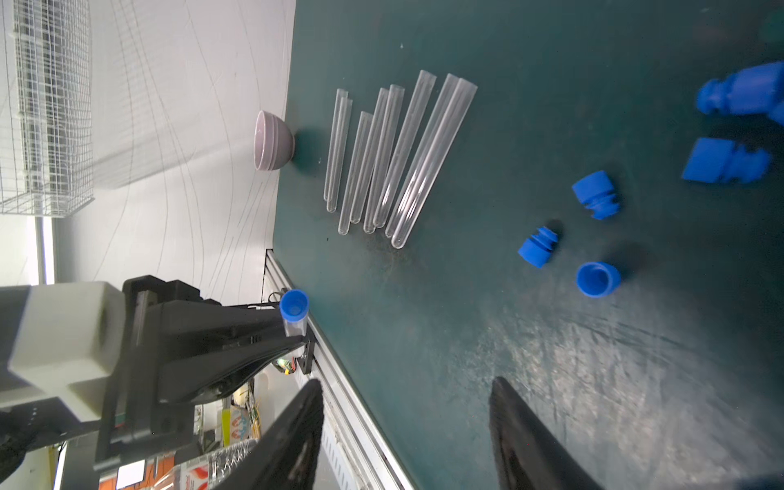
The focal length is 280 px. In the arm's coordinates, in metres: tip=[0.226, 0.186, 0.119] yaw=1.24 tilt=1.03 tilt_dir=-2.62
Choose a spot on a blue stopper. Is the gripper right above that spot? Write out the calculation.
Blue stopper: at (600, 279)
Going straight down, the gripper lands at: (553, 347)
Offset right in the image ~ 0.029 m
Offset up in the image ~ 0.038 m
Image right, in the arm's axes = (cos(yaw), sin(yaw)) = (cos(1.24), sin(1.24)) = (0.325, 0.946)
Image up, in the arm's axes = (-sin(yaw), cos(yaw)) = (-0.946, 0.325)
Move = offset right * image right + offset up * image up = 0.029 * (0.325, 0.946) + 0.038 * (-0.946, 0.325) = (-0.027, 0.040) m
New position = tip + move = (0.226, 0.186) + (-0.027, 0.040) = (0.199, 0.226) m
Distance to move = sqrt((-0.027)**2 + 0.040**2) = 0.048 m
Lined up (within 0.02 m)? 0.048 >= 0.02, so no
